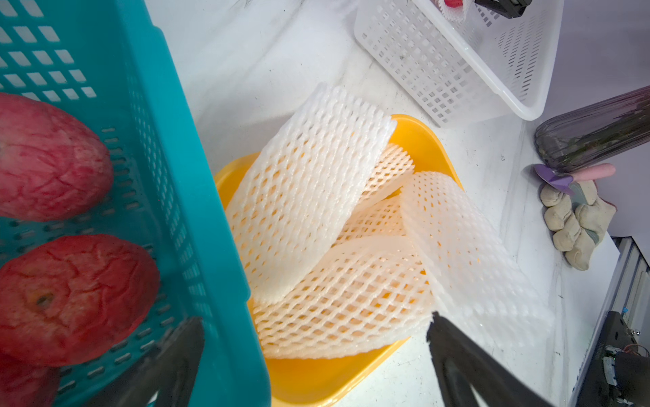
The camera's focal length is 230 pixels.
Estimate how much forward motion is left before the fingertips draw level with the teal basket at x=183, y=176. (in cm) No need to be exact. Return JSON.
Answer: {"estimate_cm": 4}
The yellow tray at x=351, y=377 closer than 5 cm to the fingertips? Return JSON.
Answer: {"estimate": false}
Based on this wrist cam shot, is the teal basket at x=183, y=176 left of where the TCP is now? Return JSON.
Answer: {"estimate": true}
